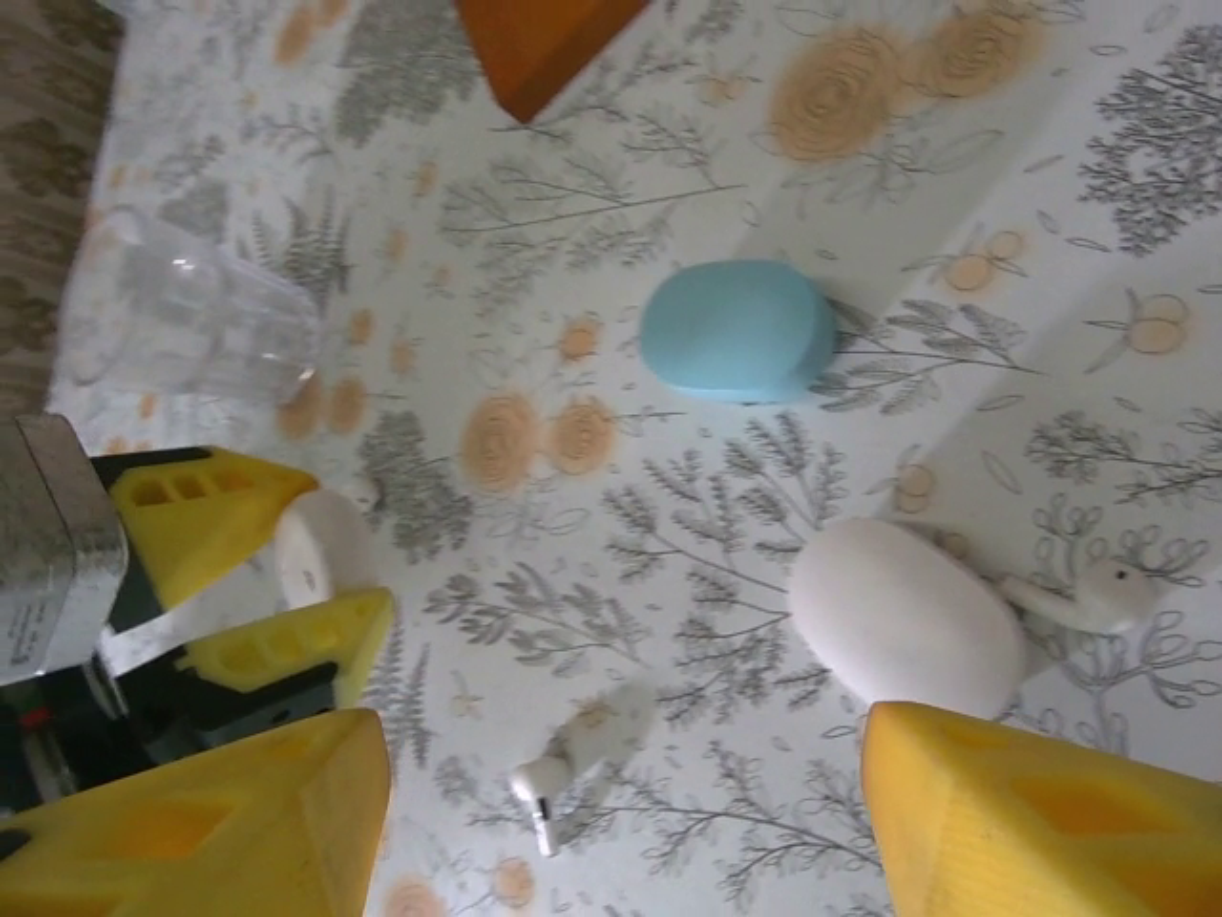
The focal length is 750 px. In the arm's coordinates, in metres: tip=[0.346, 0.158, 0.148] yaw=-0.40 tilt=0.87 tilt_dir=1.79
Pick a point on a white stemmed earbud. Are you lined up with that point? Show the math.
White stemmed earbud: pixel (1114, 593)
Where the gripper would land if lowered vertically: (877, 686)
Offset right in the picture: about 0.051 m
Offset up in the picture: about 0.020 m
Picture right, in the arm's axes = (cos(yaw), sin(yaw)) = (cos(-0.40), sin(-0.40)) = (0.921, -0.389)
Picture up, in the arm's axes = (-sin(yaw), cos(yaw)) = (0.389, 0.921)
Move = offset right * picture right + offset up * picture up = 0.051 * (0.921, -0.389) + 0.020 * (0.389, 0.921) = (0.055, -0.001) m
Target = tip + move = (0.346, 0.158) + (0.055, -0.001) = (0.401, 0.157) m
Distance to move = sqrt(0.055^2 + (-0.001)^2) = 0.055 m
Lined up (within 0.02 m)? 0.055 >= 0.02, so no
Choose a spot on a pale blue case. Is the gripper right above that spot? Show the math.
Pale blue case: pixel (732, 329)
Where the gripper would land if lowered vertically: (877, 686)
Offset right in the picture: about -0.030 m
Offset up in the picture: about 0.099 m
Picture right, in the arm's axes = (cos(yaw), sin(yaw)) = (cos(-0.40), sin(-0.40)) = (0.921, -0.389)
Picture up, in the arm's axes = (-sin(yaw), cos(yaw)) = (0.389, 0.921)
Move = offset right * picture right + offset up * picture up = -0.030 * (0.921, -0.389) + 0.099 * (0.389, 0.921) = (0.011, 0.103) m
Target = tip + move = (0.346, 0.158) + (0.011, 0.103) = (0.357, 0.261) m
Distance to move = sqrt(0.011^2 + 0.103^2) = 0.104 m
Lined up (within 0.02 m)? 0.104 >= 0.02, so no
